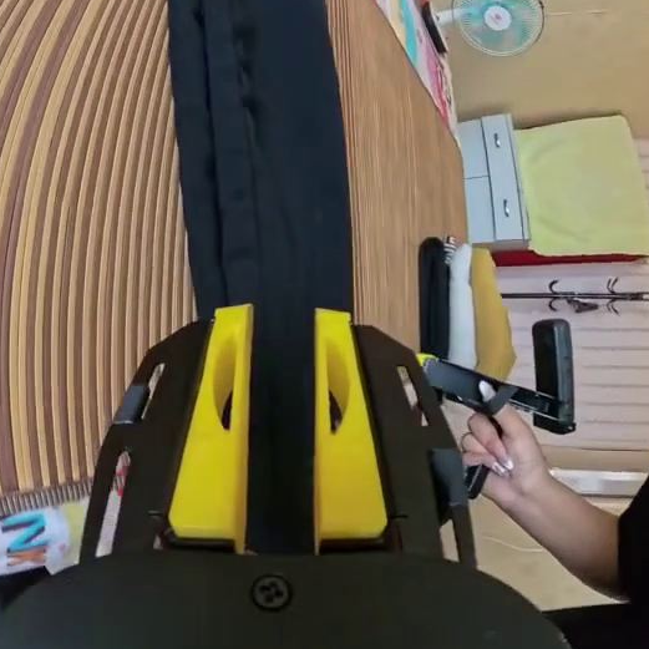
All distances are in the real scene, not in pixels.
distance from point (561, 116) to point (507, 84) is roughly 0.62 meters
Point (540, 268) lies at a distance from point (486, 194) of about 0.72 meters.
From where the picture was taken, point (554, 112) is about 1.98 meters away.
